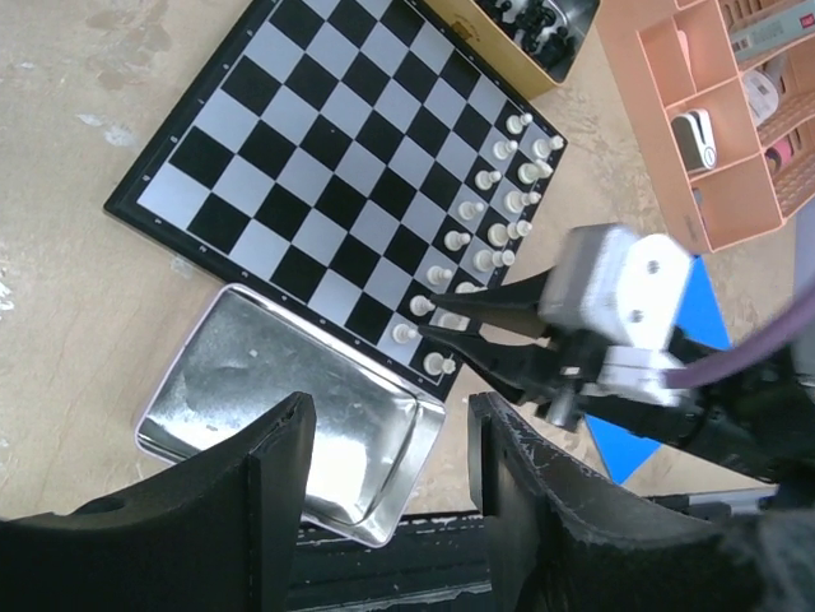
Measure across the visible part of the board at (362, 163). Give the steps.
True size ≈ 24.8 cm
Edge pixels: (200, 74), (487, 233)
Size in pixels = √((487 − 200)² + (233 − 74)²) = 328 px
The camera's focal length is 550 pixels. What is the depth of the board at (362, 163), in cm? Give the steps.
Distance = focal length × true size ÷ size in pixels = 550 × 24.8 ÷ 328 = 41.6 cm
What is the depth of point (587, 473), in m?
0.090
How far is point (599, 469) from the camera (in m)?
0.563
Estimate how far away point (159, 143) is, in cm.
34.9
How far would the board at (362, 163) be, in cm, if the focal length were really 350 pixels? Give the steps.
Distance = focal length × true size ÷ size in pixels = 350 × 24.8 ÷ 328 = 26.5 cm
